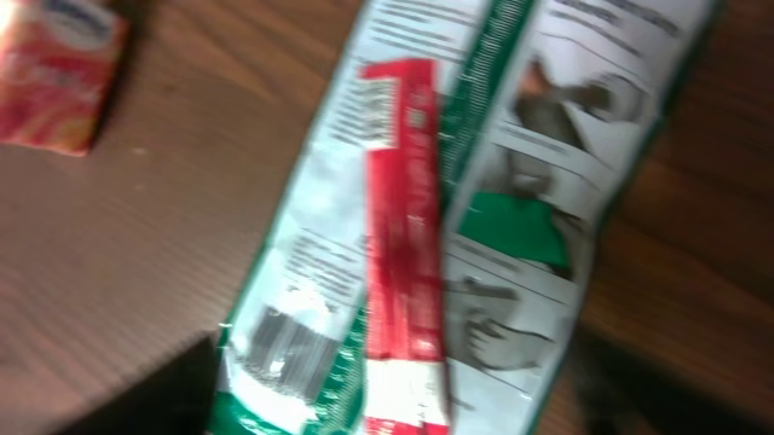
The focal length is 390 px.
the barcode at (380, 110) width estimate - 1.4 cm
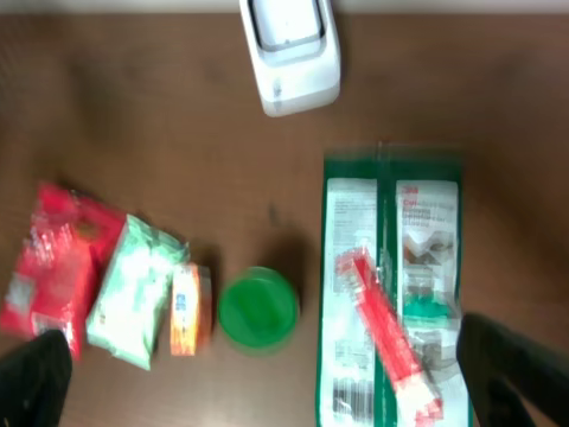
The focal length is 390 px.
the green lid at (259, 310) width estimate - 6.5 cm
